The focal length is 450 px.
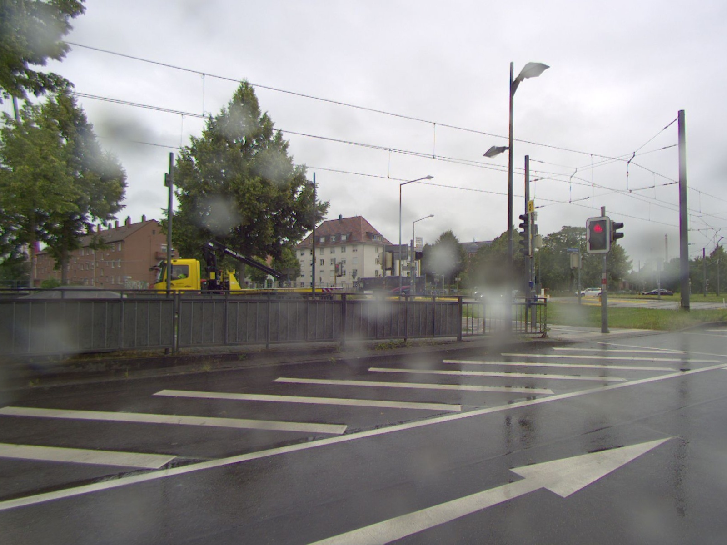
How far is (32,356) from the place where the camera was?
619 cm

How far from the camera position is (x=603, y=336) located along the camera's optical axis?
11.1 metres

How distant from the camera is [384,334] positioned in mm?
8817

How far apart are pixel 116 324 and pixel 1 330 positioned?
1.29 m

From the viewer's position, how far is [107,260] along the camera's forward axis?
267ft

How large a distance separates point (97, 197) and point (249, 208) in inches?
333

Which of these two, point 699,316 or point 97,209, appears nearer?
point 699,316

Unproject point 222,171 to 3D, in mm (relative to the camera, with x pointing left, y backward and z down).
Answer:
(9366, -30382, -6485)

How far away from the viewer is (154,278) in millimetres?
80515

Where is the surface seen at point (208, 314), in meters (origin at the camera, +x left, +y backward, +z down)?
(2.46, -7.23, 0.65)

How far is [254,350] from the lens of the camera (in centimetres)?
744

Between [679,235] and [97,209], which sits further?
[97,209]

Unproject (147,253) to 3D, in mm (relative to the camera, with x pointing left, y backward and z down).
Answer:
(37630, -79734, -3112)

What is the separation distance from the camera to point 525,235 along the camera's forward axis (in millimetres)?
14622

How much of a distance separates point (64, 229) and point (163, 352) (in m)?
24.7

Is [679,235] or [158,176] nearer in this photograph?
[158,176]

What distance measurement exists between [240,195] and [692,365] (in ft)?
81.1

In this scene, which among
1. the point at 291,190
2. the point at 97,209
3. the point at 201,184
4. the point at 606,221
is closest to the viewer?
the point at 606,221

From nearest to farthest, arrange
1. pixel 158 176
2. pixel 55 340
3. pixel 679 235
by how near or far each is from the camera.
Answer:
pixel 55 340, pixel 158 176, pixel 679 235

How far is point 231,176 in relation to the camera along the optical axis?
2910 centimetres

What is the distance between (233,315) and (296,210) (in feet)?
85.8

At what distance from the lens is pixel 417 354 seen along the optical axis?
8.30 metres

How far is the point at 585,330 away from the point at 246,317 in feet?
30.9
